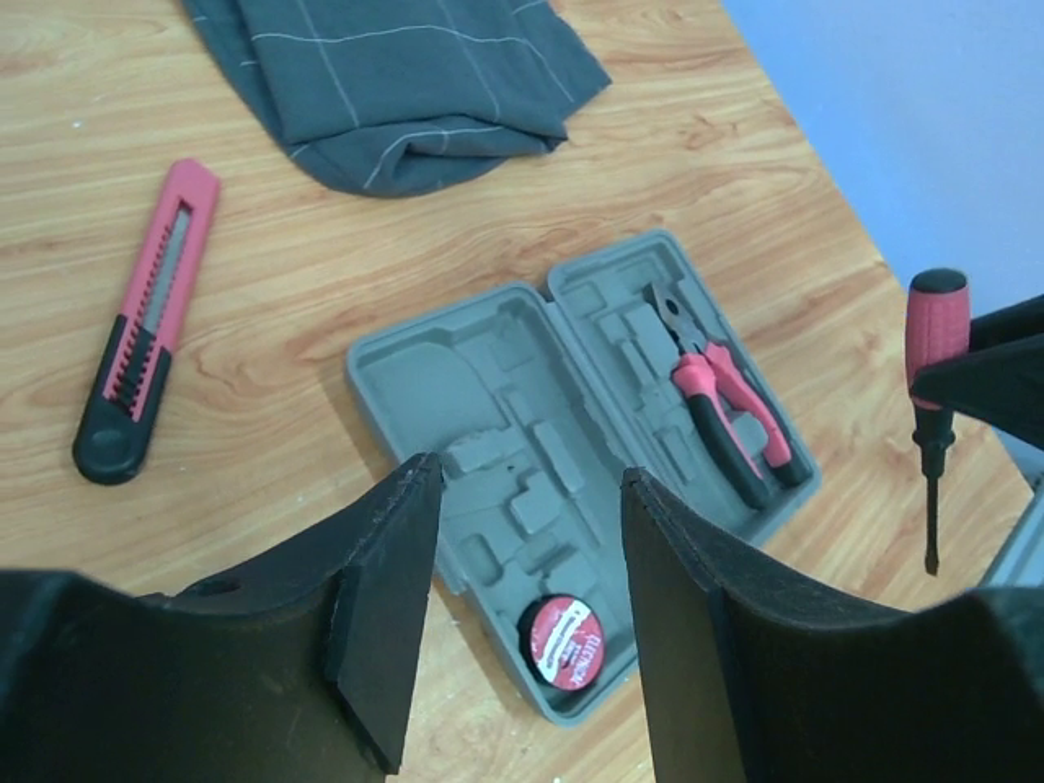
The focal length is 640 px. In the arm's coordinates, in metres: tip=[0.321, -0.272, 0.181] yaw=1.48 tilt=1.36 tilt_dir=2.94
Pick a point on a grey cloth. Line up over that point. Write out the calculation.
Grey cloth: pixel (389, 97)
Spot straight below the gripper: (364, 586)
Offset right in the image ≈ -0.032 m, ignoring height (the point only appears right of the landing spot because of the viewpoint)
Offset up in the image ≈ 0.254 m
Image right, in the arm's axes = (cos(yaw), sin(yaw)) = (cos(1.48), sin(1.48)) = (0.091, 0.996)
Image up, in the arm's axes = (-sin(yaw), cos(yaw)) = (-0.996, 0.091)
Move = offset right × image right + offset up × image up = -0.032 × (0.091, 0.996) + 0.254 × (-0.996, 0.091) = (-0.256, -0.009) m
Goal = tip + move = (0.321, -0.272) + (-0.256, -0.009) = (0.065, -0.281) m
Length of the move = √((-0.256)² + (-0.009)²) = 0.256 m
Lined up already (within 0.02 m)? 0.256 ≥ 0.02, so no
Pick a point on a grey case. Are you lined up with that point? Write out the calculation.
Grey case: pixel (542, 392)
Spot straight below the gripper: (364, 586)
Offset right in the image ≈ 0.082 m
Offset up in the image ≈ 0.113 m
Image right, in the arm's axes = (cos(yaw), sin(yaw)) = (cos(1.48), sin(1.48)) = (0.091, 0.996)
Image up, in the arm's axes = (-sin(yaw), cos(yaw)) = (-0.996, 0.091)
Move = offset right × image right + offset up × image up = 0.082 × (0.091, 0.996) + 0.113 × (-0.996, 0.091) = (-0.105, 0.092) m
Goal = tip + move = (0.321, -0.272) + (-0.105, 0.092) = (0.216, -0.180) m
Length of the move = √((-0.105)² + 0.092²) = 0.140 m
Lined up (within 0.02 m)? 0.140 ≥ 0.02, so no
